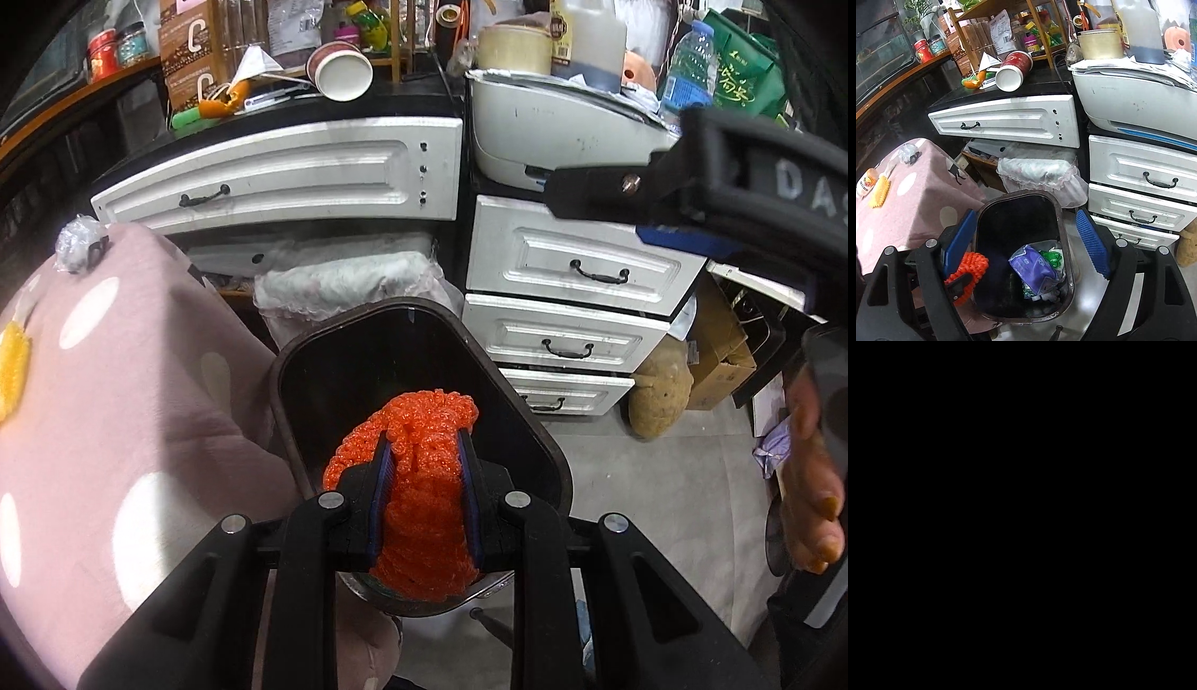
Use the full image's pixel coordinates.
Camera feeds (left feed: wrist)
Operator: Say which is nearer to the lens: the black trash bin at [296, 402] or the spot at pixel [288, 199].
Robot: the black trash bin at [296, 402]
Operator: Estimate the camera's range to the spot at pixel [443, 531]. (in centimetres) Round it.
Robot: 9cm
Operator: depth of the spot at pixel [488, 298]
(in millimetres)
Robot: 531mm
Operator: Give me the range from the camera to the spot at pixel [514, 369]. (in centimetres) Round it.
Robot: 66cm
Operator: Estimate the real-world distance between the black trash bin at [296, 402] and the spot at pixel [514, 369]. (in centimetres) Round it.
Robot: 47cm
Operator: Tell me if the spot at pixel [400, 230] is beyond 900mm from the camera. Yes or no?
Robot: no
